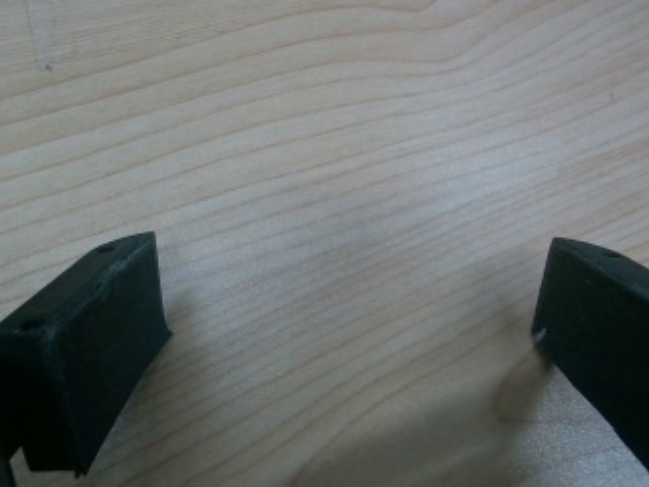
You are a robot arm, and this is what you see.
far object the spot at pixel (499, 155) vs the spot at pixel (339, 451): spot at pixel (499, 155)
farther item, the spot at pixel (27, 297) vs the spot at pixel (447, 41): spot at pixel (447, 41)
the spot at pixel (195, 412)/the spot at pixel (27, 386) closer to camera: spot at pixel (27, 386)
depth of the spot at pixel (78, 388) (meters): 0.06
